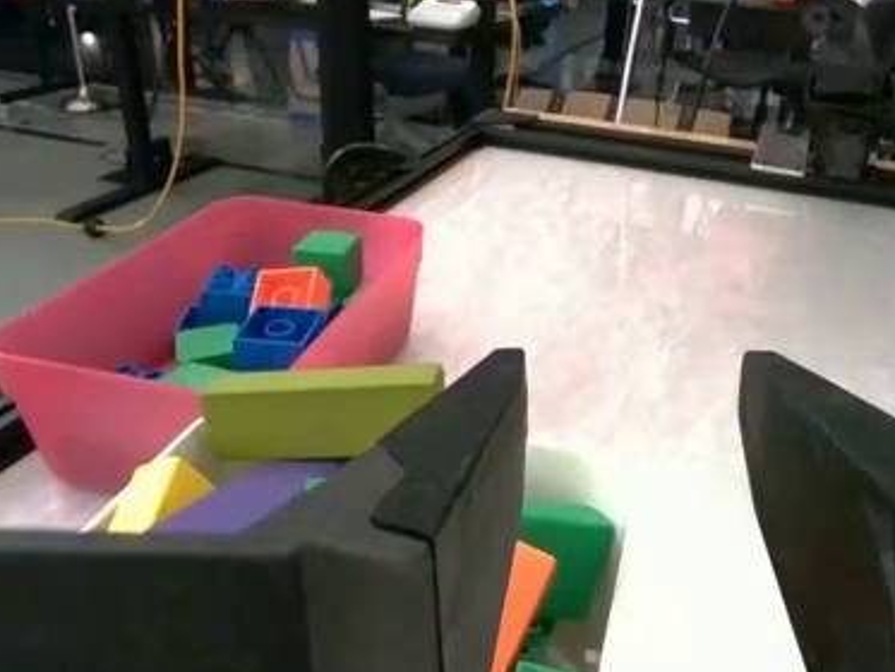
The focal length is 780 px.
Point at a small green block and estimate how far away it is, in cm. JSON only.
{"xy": [567, 529], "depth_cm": 22.8}
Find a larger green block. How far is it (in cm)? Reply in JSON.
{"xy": [310, 414], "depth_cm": 23.7}
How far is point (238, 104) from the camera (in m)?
3.339
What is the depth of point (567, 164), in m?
0.725
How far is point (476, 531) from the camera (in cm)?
7.3
